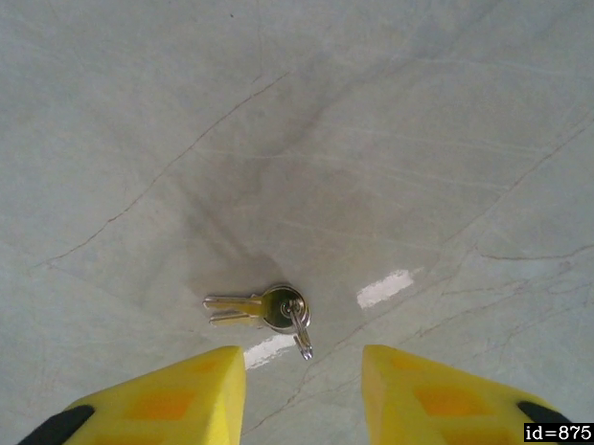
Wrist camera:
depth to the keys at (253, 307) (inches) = 4.5
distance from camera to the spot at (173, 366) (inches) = 3.1
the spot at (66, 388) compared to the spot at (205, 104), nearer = spot at (205, 104)
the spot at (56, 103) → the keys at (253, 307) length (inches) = 3.0
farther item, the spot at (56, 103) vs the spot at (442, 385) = spot at (56, 103)
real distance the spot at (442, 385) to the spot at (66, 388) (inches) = 4.6
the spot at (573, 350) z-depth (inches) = 5.2
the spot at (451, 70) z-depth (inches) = 3.8
